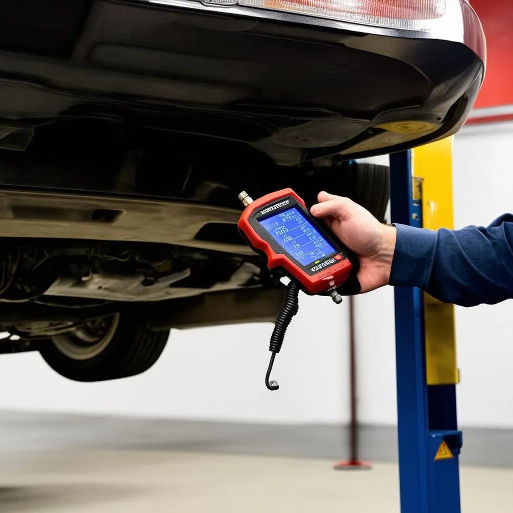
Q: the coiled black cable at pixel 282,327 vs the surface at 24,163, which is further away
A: The surface at 24,163.
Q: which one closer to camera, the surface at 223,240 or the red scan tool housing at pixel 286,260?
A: The red scan tool housing at pixel 286,260.
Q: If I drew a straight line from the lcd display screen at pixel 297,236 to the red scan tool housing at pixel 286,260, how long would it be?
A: ~0.05 m.
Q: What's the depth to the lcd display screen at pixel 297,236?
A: ~1.54 m.
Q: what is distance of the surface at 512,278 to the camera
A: ~1.59 m.
